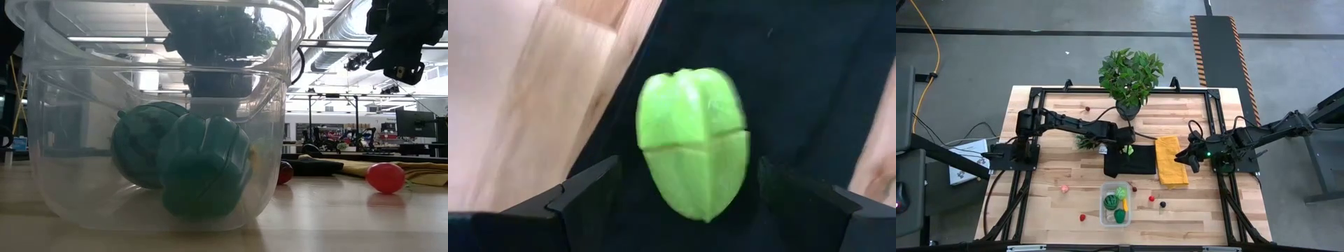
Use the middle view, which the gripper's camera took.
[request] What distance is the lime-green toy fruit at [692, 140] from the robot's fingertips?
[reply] 2.0 cm.
